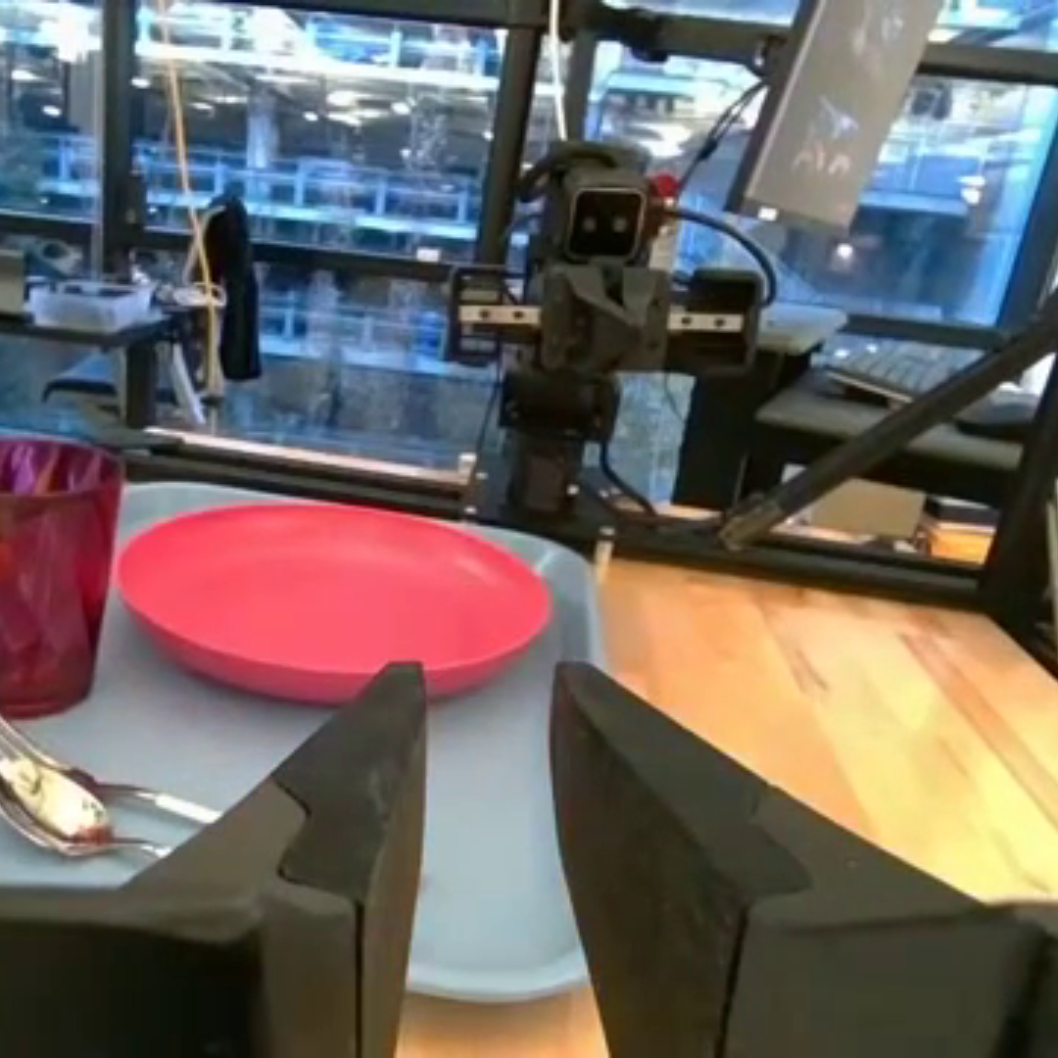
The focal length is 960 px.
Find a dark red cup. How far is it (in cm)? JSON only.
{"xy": [19, 498], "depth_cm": 40.8}
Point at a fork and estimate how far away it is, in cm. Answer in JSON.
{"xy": [116, 792], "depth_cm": 39.4}
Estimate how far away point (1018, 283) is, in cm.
326.2
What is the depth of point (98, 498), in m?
0.433
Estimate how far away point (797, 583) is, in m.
0.732
